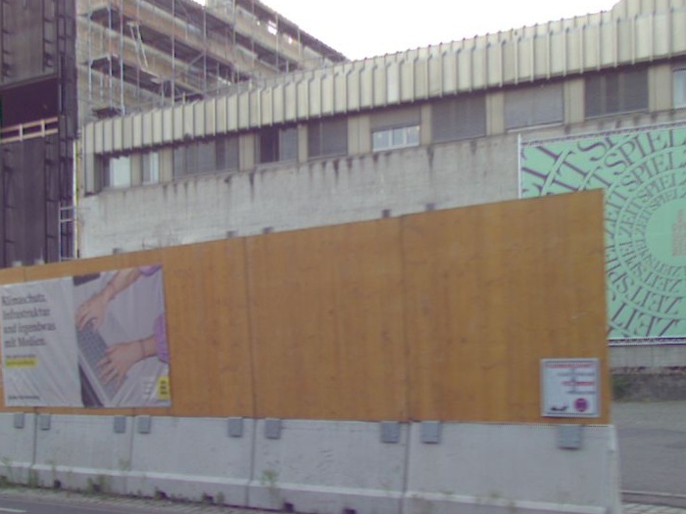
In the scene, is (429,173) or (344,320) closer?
(344,320)

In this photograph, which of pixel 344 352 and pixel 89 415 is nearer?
pixel 344 352

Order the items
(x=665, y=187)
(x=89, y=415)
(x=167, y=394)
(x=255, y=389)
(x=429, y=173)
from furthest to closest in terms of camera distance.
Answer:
1. (x=429, y=173)
2. (x=665, y=187)
3. (x=89, y=415)
4. (x=167, y=394)
5. (x=255, y=389)

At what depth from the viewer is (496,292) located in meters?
9.29

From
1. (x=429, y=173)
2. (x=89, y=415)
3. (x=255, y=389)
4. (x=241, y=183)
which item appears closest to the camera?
(x=255, y=389)

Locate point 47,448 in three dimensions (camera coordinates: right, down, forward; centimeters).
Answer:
(-403, 253, 1285)

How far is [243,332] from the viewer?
10950 mm

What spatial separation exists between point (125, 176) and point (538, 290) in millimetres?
32843

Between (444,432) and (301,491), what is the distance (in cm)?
178

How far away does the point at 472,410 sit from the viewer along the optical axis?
30.7 ft

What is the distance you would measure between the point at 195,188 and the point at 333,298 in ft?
93.5

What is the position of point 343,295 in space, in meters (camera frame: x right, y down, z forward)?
(-0.01, 0.39, 10.24)

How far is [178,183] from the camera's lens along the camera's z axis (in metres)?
38.7

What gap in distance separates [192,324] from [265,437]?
1652mm

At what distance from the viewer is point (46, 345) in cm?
1294

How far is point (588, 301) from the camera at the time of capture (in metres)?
8.80

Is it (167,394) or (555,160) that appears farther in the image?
(555,160)

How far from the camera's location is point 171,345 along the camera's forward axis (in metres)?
11.6

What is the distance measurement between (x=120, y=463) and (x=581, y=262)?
6.22 metres

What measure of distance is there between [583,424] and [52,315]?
7295mm

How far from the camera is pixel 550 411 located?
890 cm

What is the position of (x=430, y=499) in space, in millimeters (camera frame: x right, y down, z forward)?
(842, 2276, 9393)

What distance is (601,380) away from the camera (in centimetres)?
869
